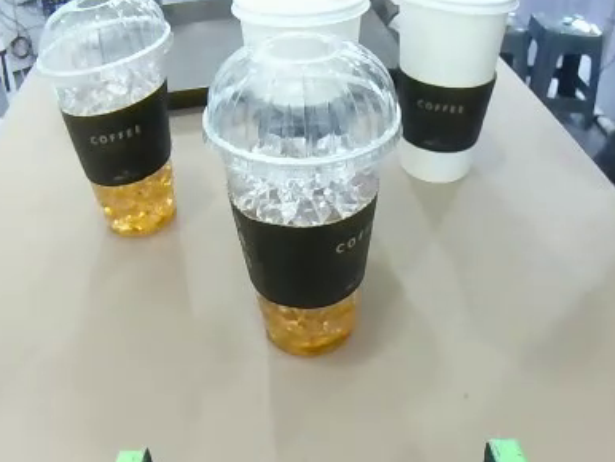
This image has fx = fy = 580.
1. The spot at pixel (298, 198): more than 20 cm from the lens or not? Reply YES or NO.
YES.
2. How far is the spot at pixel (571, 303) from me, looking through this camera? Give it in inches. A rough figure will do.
14 in, roughly.
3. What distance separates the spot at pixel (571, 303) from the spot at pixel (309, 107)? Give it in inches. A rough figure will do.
I get 9 in.
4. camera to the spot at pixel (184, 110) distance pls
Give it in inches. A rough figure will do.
The spot at pixel (184, 110) sits about 23 in away.
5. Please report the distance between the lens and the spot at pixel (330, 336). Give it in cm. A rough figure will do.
Around 33 cm.
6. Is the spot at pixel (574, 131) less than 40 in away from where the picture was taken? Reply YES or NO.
NO.
